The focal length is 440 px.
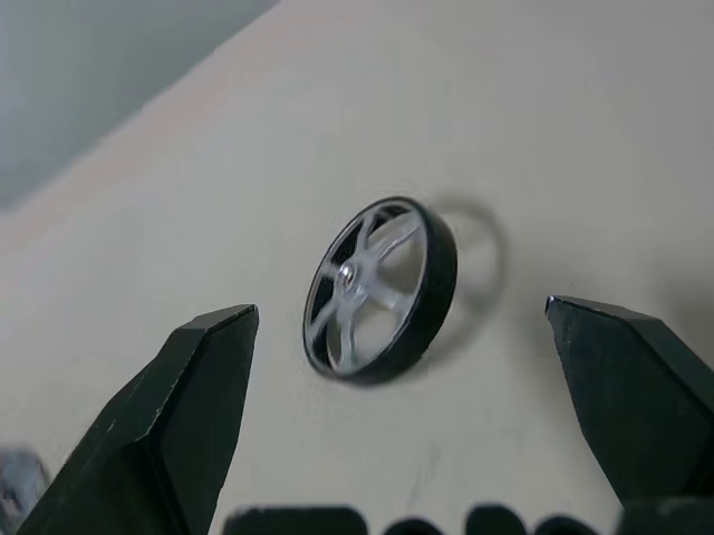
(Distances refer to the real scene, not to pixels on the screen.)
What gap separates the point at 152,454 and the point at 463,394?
123 millimetres

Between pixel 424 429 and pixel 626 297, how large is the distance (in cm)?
8.2

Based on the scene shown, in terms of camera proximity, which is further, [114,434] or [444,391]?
[444,391]

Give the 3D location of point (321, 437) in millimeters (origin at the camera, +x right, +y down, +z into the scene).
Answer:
(-13, 71, 184)

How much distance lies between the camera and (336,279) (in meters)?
0.20

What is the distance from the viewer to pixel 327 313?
0.636ft

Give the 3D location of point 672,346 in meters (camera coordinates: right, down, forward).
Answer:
(0.053, 0.013, 0.073)

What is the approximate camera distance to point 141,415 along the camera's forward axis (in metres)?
0.06

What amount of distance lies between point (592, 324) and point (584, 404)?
1.7 centimetres

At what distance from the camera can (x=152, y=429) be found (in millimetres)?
58

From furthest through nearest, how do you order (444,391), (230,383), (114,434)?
(444,391) → (230,383) → (114,434)

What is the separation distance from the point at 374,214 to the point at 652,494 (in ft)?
0.47

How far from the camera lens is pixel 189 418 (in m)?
0.07

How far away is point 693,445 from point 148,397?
80 millimetres

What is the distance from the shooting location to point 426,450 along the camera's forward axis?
15.7cm

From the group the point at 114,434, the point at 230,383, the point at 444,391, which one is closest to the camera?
the point at 114,434

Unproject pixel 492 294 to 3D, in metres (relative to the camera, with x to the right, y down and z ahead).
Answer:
(0.055, 0.010, 0.172)

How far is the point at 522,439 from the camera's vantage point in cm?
14.1

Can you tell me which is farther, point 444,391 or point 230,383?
point 444,391

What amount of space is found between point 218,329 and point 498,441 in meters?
0.11

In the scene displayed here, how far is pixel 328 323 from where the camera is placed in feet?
0.63

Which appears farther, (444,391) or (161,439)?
(444,391)

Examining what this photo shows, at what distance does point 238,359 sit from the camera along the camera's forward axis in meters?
0.09
